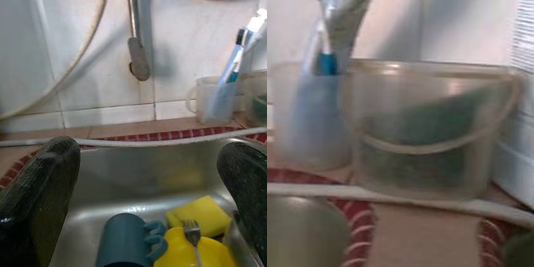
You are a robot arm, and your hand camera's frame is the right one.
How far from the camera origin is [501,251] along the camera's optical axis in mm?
330

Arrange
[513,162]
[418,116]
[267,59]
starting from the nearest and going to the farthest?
[418,116], [513,162], [267,59]

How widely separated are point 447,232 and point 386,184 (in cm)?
5.3

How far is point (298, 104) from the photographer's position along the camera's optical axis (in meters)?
0.39

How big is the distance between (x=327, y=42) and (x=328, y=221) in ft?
0.43

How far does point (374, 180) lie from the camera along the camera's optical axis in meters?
0.35

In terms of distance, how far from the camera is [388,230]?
32.5cm

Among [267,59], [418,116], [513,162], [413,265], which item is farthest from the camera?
[267,59]

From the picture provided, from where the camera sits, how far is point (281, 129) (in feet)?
1.31

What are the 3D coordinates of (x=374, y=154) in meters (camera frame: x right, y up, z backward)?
(-0.018, -0.014, -0.343)

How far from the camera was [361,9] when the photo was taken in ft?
1.19

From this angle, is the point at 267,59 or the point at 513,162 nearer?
the point at 513,162

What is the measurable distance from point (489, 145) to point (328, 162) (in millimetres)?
130

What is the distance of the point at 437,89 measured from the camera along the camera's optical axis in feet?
1.07

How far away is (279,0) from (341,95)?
12.7cm

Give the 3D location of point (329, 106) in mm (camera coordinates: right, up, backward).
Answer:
(-56, 21, -390)

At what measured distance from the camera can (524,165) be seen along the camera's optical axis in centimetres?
36.6

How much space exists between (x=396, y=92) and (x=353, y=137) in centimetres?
5.0

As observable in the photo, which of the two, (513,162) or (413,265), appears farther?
(513,162)

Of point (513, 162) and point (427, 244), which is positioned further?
point (513, 162)

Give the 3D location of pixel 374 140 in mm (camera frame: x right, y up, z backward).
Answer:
(-18, -4, -337)

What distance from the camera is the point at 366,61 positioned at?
34.1cm

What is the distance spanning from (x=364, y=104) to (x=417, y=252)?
0.10m
